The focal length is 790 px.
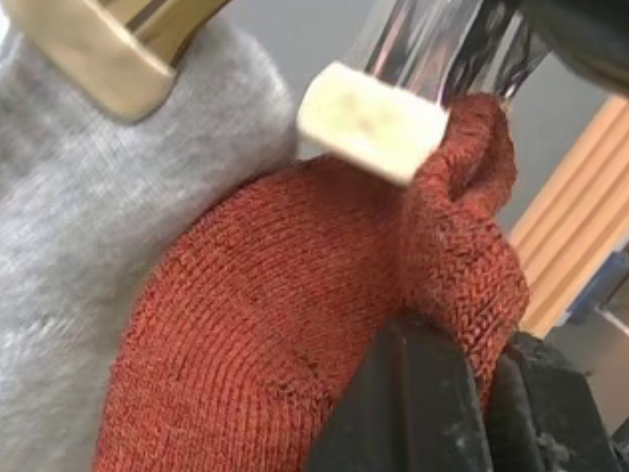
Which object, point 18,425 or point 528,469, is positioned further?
point 18,425

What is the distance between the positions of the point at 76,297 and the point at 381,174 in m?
0.041

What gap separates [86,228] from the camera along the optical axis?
0.329ft

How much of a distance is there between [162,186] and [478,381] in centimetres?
4.7

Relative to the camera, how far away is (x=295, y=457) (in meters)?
0.087

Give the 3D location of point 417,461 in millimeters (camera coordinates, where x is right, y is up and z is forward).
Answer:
(8, -18, 62)

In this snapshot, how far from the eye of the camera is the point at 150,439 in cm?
8.9

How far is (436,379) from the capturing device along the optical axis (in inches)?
2.85

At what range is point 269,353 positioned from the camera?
93 millimetres

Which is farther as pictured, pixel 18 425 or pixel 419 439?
pixel 18 425

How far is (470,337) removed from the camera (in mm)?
79

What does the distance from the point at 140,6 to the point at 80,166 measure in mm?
21

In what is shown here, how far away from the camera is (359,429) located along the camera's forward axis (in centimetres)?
7.0

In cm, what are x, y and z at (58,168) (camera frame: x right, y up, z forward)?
(-3.1, 0.8, 10.0)

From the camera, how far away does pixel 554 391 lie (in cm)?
7.7
